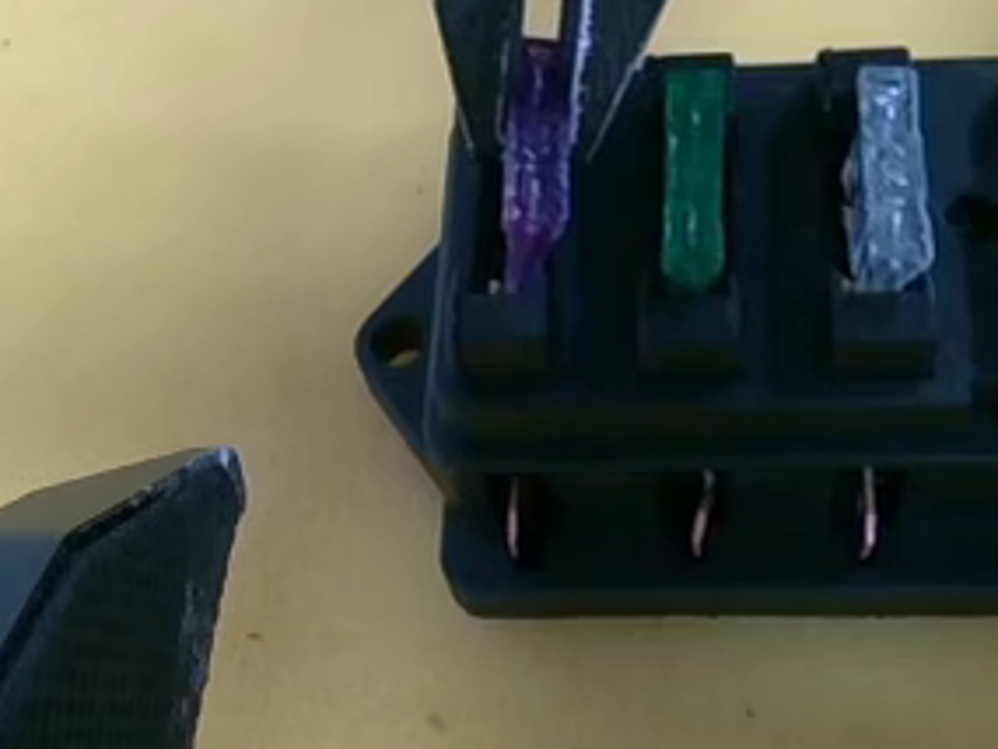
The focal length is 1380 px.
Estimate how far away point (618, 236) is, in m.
0.116
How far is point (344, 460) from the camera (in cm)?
13.8
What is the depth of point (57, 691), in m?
0.070
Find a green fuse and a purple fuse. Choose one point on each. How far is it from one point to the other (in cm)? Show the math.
Green fuse: at (698, 92), depth ≈ 11.3 cm
Purple fuse: at (534, 117), depth ≈ 11.0 cm
Gap in the image plane ≈ 1.4 cm
Depth gap = 11.3 - 11.0 = 0.3 cm
Distance = sqrt(gap in the image plane^2 + depth gap^2) = sqrt(1.4^2 + 0.3^2) = 1.4 cm
